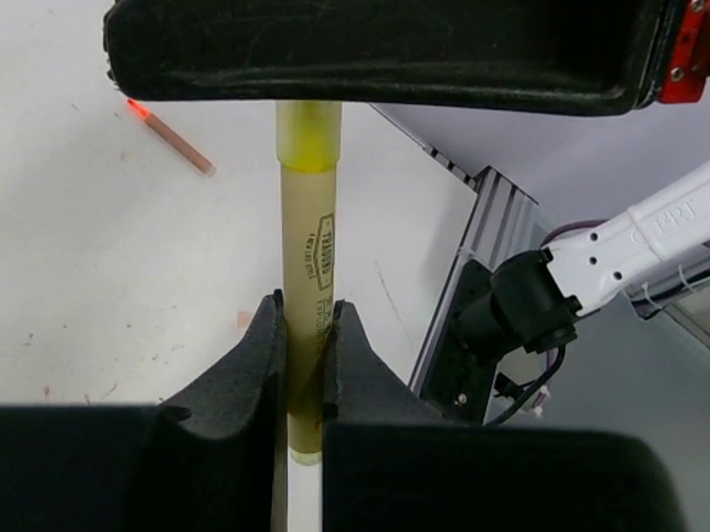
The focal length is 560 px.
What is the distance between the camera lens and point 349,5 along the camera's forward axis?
0.271 ft

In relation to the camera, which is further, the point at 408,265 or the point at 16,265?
the point at 408,265

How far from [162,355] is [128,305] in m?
0.048

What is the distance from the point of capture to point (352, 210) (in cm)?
61.6

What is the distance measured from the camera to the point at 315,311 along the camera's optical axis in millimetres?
119

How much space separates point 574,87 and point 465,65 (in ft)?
0.056

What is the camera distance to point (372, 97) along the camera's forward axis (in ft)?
0.285

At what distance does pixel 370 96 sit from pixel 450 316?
529mm

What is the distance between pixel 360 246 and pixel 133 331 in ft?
0.829

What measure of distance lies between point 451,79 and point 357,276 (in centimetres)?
49.0

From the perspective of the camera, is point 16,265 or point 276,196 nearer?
point 16,265

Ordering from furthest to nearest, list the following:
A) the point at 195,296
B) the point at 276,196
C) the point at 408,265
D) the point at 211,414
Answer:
the point at 408,265 → the point at 276,196 → the point at 195,296 → the point at 211,414

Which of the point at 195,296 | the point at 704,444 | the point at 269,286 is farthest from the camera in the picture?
the point at 704,444

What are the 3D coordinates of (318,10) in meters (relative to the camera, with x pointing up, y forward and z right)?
(0.038, 0.082, -0.005)

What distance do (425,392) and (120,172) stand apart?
345mm

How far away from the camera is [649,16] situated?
0.257ft

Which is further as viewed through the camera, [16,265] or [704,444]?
[704,444]

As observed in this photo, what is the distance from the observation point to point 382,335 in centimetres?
55.6

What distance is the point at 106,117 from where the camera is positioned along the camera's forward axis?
1.662ft

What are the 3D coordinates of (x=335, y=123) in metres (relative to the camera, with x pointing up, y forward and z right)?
(0.027, 0.103, -0.004)

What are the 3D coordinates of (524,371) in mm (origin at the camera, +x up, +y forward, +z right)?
(-117, 634, 189)

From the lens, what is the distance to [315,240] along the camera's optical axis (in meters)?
0.112

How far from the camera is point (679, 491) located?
676 mm
